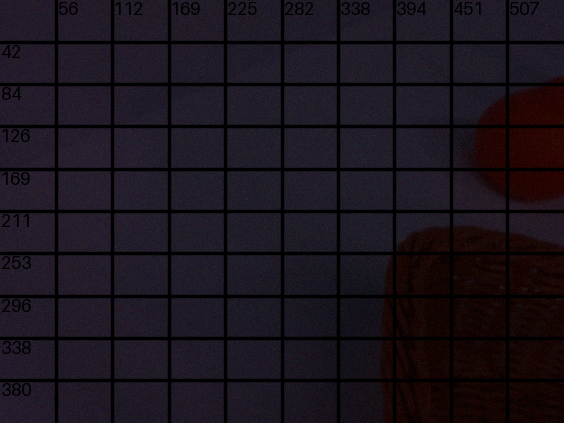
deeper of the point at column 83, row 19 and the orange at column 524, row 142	orange at column 524, row 142
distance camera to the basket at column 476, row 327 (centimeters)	30
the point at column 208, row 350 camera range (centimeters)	29
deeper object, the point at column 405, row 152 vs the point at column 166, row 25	point at column 405, row 152
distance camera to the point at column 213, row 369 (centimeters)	29
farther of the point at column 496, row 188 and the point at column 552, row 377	point at column 496, row 188
